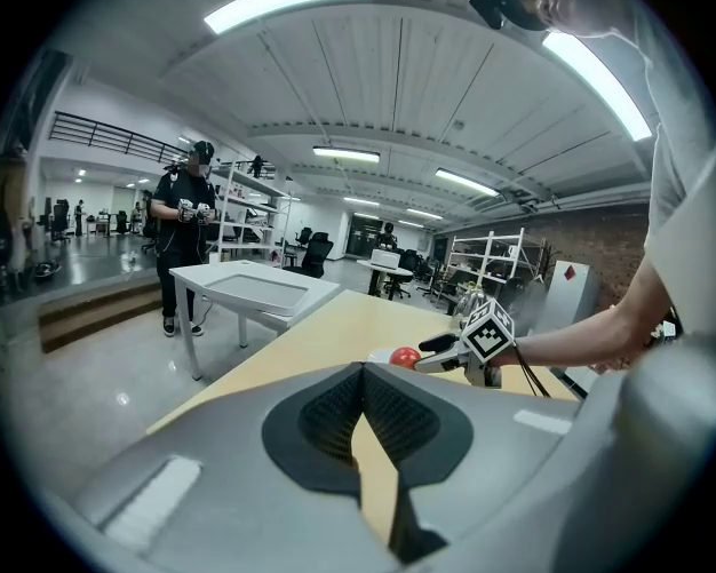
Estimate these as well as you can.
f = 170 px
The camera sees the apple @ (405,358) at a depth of 0.356 m.
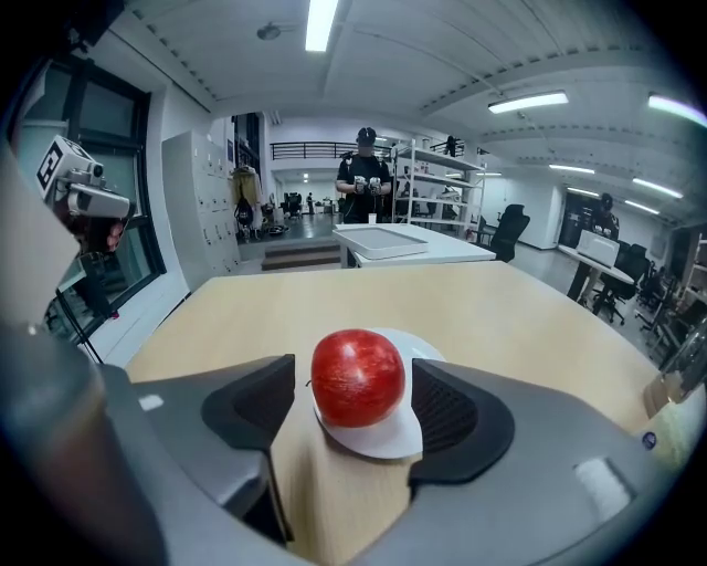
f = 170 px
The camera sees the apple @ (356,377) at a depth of 0.094 m.
